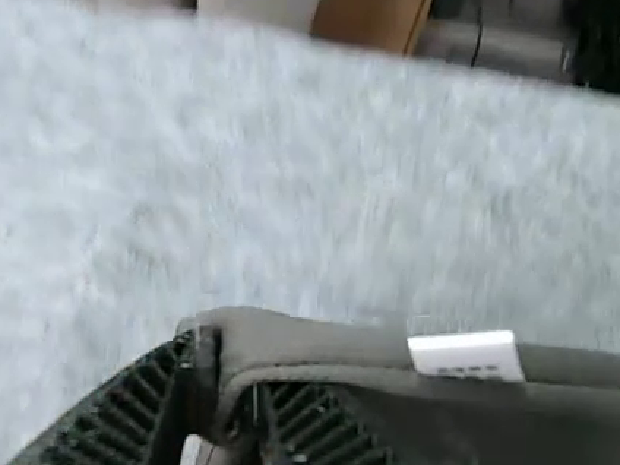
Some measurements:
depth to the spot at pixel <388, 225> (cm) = 27.2
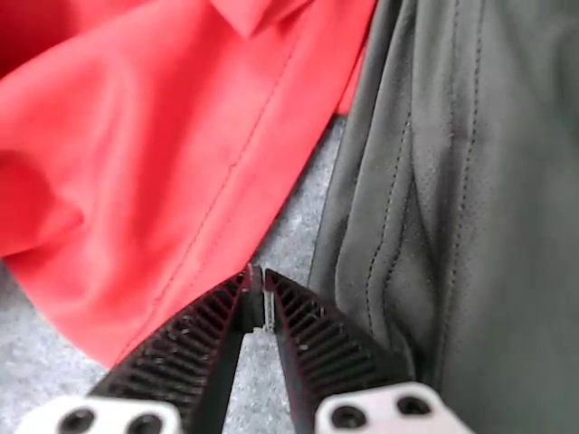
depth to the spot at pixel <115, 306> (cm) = 12.1
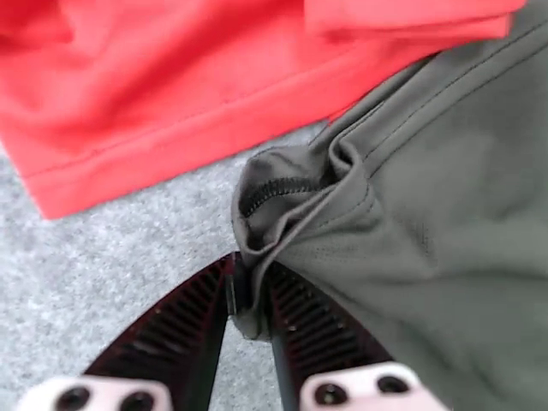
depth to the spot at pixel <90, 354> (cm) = 17.2
